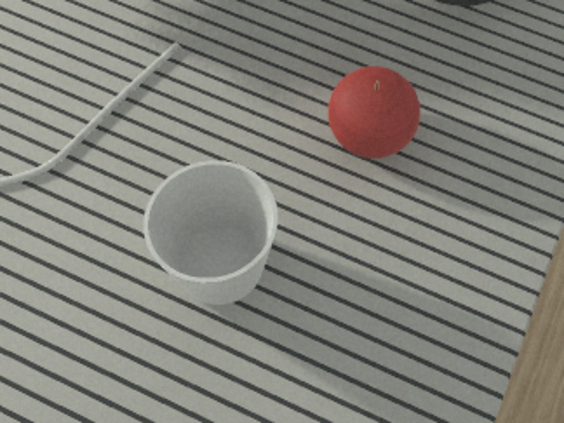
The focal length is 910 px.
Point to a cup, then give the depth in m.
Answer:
(213, 228), 0.699 m

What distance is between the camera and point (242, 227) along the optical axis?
0.691 m

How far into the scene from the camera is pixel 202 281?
1.973 ft

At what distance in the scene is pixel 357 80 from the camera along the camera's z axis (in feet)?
2.234

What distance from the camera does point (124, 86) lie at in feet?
2.496

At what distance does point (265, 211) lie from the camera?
64.3cm

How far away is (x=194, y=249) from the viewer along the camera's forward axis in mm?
693

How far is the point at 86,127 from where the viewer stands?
2.419 feet
